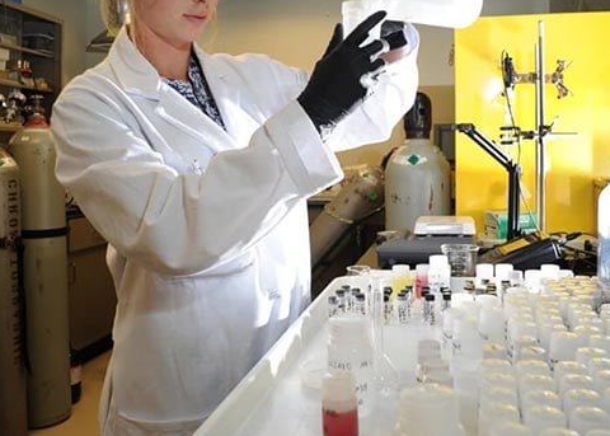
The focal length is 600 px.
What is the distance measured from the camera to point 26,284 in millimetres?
2621

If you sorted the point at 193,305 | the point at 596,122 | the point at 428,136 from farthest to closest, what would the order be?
the point at 428,136
the point at 596,122
the point at 193,305

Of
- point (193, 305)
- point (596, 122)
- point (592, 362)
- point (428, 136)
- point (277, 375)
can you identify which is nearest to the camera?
point (592, 362)

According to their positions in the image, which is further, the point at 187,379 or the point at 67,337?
the point at 67,337

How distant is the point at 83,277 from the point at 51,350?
753 millimetres

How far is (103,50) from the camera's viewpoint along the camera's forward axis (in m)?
4.20

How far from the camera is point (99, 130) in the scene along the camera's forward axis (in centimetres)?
99

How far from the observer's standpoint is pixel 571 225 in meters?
2.53

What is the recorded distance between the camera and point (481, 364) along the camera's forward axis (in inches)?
27.6

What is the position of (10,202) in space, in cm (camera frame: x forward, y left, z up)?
(246, 117, 6)

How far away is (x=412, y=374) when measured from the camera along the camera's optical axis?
0.79 metres

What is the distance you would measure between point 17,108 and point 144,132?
2649mm

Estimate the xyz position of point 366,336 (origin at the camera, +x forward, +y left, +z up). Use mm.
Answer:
(757, -78, -149)

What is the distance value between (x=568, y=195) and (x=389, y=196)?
0.83 m

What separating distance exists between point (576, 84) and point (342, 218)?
136 cm

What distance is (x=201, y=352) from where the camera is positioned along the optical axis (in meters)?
1.11

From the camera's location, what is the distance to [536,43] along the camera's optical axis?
7.93 ft

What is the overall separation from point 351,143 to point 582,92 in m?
1.57

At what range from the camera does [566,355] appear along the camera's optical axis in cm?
71

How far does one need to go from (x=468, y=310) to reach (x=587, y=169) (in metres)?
1.89

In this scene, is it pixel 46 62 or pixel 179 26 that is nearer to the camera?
pixel 179 26

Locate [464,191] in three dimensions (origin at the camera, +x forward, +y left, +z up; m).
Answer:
(2.60, -0.70, 0.12)

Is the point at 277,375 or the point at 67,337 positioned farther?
the point at 67,337
